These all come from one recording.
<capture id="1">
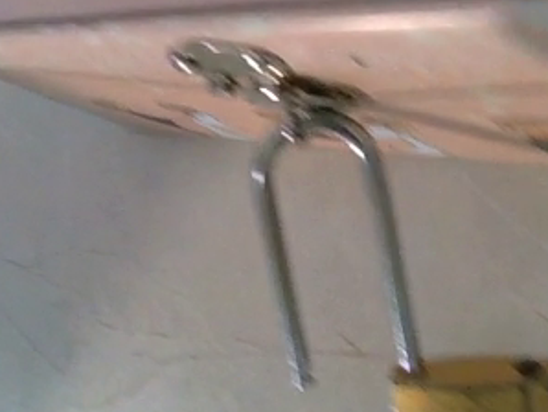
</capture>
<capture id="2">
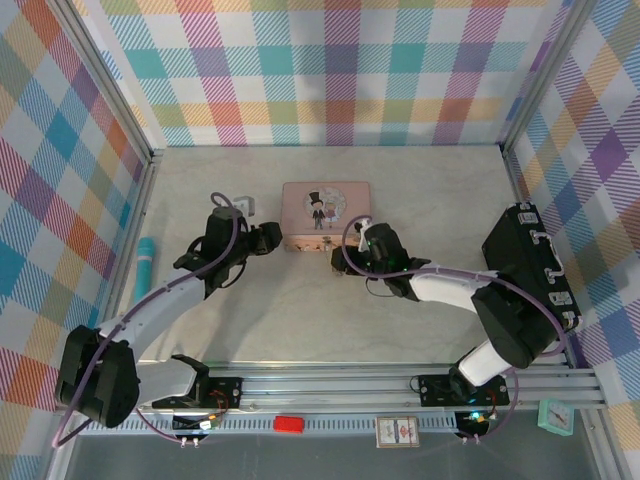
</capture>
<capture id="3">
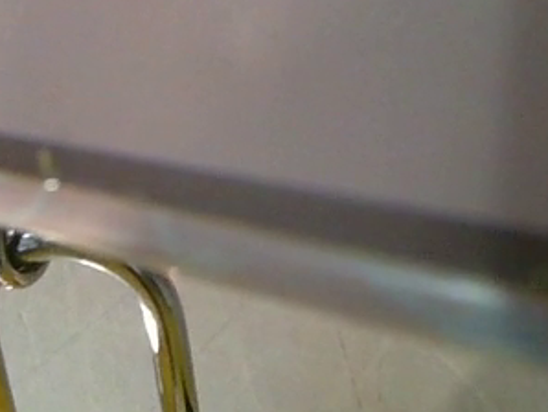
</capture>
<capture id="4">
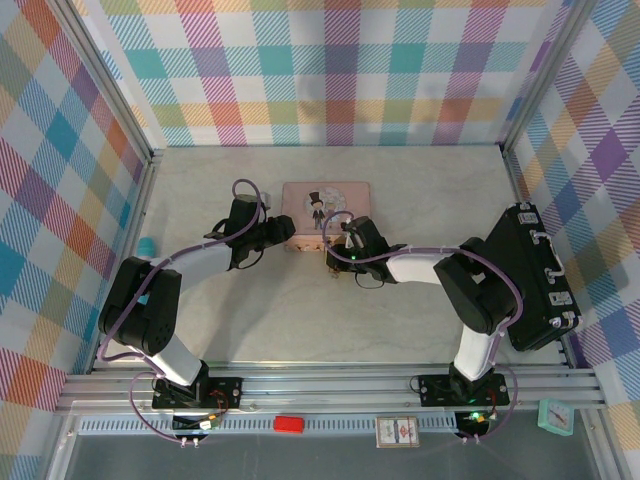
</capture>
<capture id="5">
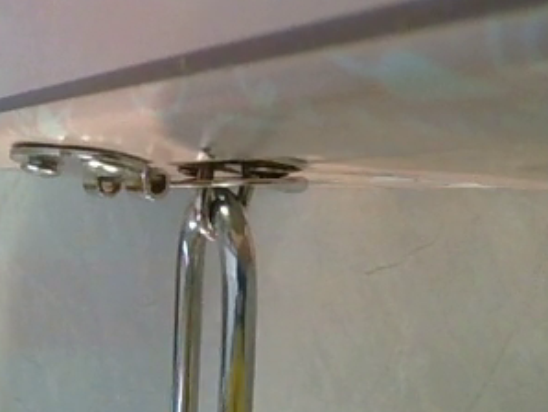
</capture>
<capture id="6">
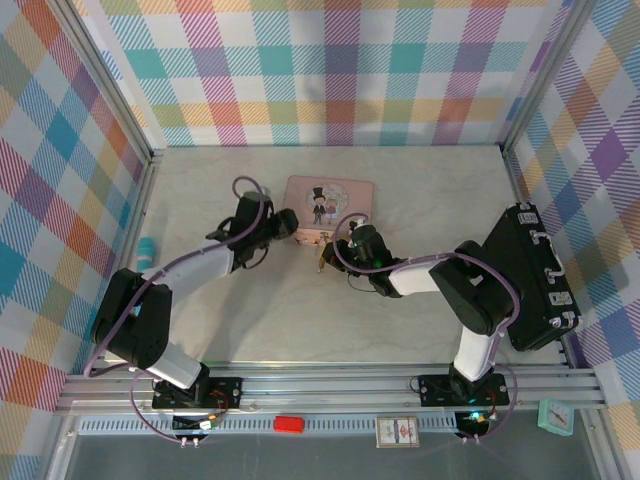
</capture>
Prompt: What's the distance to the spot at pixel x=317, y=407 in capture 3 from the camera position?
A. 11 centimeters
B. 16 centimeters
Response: A. 11 centimeters

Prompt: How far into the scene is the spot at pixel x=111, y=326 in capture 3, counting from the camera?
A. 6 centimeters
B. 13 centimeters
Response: B. 13 centimeters

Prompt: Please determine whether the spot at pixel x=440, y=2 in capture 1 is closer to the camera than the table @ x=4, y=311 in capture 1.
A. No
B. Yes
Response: B. Yes

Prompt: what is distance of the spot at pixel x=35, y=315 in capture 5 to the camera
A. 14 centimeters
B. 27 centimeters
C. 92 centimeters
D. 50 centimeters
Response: B. 27 centimeters

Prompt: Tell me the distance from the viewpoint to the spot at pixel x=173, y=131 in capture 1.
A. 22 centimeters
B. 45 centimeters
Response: A. 22 centimeters

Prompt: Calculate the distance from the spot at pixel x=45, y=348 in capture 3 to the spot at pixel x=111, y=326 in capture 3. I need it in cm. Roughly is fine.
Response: 2 centimeters

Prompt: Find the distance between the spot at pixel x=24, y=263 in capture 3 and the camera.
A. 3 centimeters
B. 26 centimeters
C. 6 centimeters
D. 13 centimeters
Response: C. 6 centimeters

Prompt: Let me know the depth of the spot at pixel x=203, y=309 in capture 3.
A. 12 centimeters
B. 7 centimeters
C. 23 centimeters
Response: A. 12 centimeters

